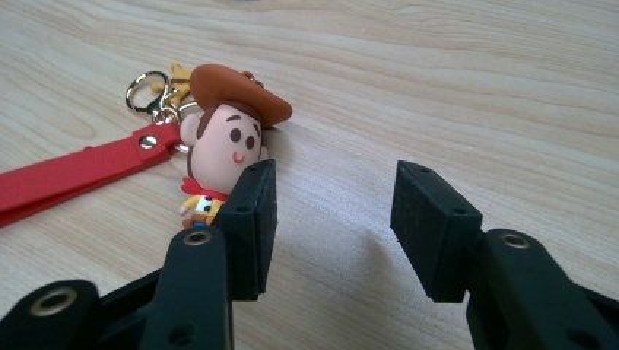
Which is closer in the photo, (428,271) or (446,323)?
(428,271)

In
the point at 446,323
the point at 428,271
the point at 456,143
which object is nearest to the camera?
the point at 428,271

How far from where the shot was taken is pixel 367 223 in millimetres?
121

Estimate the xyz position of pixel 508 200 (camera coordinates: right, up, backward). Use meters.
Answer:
(0.080, -0.010, -0.126)

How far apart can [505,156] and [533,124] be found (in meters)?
0.026

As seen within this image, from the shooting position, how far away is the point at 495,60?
6.59 inches

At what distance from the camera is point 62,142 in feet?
0.454

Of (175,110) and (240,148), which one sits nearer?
(240,148)

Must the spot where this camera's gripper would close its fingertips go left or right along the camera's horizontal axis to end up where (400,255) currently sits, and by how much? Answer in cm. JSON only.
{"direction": "right", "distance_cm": 2.4}

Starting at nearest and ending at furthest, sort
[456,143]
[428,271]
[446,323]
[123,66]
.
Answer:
1. [428,271]
2. [446,323]
3. [456,143]
4. [123,66]

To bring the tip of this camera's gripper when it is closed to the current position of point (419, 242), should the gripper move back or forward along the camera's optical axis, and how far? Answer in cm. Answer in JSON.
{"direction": "back", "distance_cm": 3.1}

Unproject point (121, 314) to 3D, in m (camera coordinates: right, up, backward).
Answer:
(-0.036, -0.027, -0.060)

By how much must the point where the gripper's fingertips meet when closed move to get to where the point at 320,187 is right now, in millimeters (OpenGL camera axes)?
(-4, 1, -16)

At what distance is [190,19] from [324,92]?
9.5 cm

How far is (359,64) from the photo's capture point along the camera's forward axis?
0.165m

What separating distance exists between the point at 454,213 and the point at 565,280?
0.071 feet

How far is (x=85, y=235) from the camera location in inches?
4.61

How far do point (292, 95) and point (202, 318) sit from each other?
0.122 m

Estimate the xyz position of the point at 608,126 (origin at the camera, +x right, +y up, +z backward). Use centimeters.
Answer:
(13.8, 2.3, -14.6)

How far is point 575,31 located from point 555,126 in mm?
79

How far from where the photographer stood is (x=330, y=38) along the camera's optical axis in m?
0.175

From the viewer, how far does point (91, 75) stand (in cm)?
16.0

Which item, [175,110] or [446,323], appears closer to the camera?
[446,323]

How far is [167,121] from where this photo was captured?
0.456ft

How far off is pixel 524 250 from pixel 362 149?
0.082m

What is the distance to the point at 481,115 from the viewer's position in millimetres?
148

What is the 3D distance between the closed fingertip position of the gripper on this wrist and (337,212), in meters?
0.014
